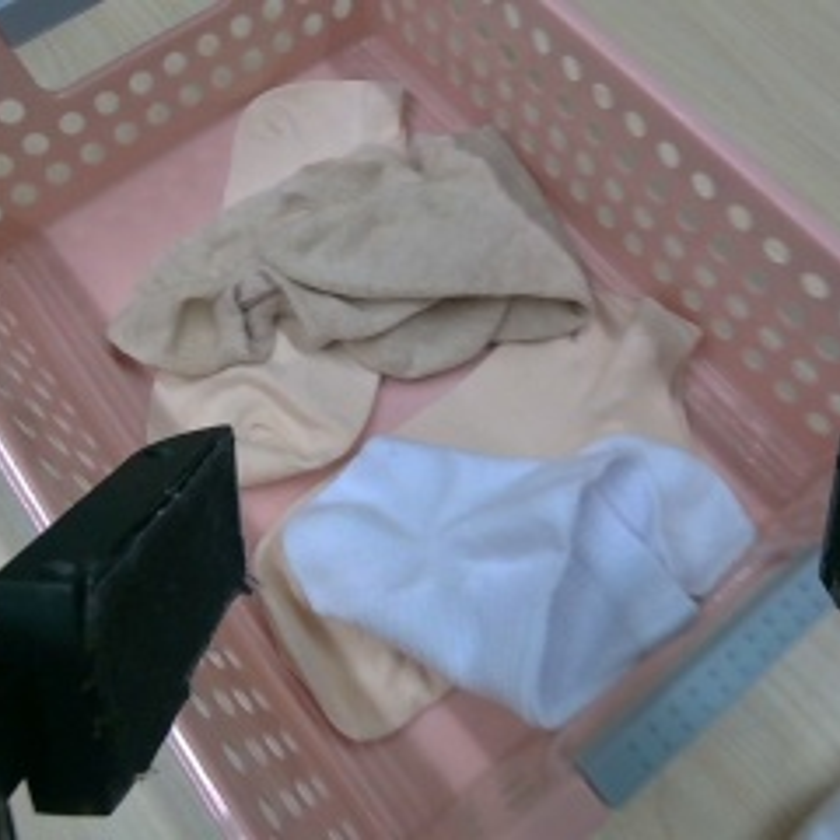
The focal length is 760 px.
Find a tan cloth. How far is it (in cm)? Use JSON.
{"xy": [393, 253], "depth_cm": 27.2}
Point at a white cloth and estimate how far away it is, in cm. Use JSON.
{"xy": [523, 568], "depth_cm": 22.5}
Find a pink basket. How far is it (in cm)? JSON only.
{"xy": [19, 187], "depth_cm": 28.5}
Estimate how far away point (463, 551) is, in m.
0.234
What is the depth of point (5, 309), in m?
0.272
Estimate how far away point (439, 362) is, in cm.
27.7
